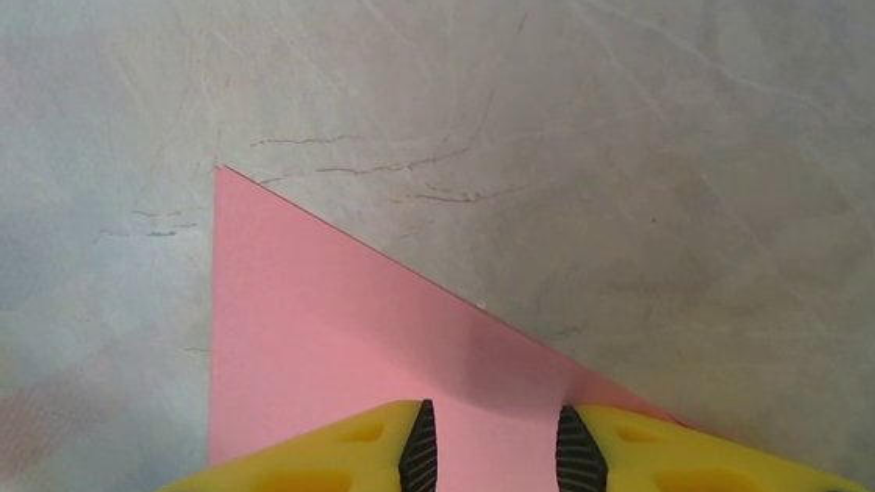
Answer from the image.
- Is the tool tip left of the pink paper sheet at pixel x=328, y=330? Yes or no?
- No.
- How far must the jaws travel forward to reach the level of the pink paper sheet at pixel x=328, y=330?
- Around 2.0 centimeters.
